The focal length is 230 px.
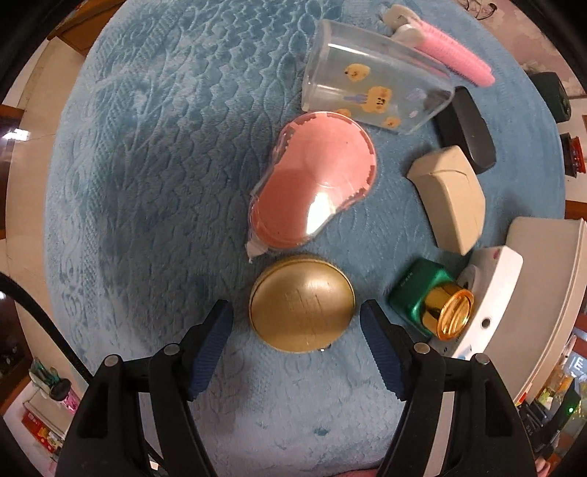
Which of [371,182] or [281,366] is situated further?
[281,366]

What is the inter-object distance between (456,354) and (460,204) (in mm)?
86

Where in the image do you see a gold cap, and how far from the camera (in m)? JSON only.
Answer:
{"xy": [430, 303], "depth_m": 0.102}

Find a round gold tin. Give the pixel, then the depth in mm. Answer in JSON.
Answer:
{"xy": [301, 302], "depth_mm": 106}

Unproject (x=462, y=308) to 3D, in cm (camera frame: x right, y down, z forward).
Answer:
(9.0, 3.4, 9.3)

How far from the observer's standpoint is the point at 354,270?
0.121 m

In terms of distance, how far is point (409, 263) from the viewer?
126mm

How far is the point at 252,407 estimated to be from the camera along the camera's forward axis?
13.2cm

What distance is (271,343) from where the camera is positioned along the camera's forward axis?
4.33 inches

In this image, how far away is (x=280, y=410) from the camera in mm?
136

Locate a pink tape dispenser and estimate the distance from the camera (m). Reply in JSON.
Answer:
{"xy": [311, 180], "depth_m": 0.094}

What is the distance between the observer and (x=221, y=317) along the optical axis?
0.097m

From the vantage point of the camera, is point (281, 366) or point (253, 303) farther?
point (281, 366)

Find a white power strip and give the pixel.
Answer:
(488,294)

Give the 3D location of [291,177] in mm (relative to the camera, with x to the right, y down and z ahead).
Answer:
(-1, -29, 93)

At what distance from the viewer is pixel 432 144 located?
11.4cm

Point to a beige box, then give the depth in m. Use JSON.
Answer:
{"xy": [449, 198], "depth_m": 0.098}

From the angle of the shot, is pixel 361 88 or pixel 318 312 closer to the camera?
pixel 361 88

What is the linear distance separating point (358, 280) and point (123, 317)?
5.77 inches

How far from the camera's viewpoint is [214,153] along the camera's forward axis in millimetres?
99

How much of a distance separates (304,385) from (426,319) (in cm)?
9.1

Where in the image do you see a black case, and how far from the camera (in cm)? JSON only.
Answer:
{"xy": [465, 128], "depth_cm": 9.5}

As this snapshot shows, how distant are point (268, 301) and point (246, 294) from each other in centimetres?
1.6
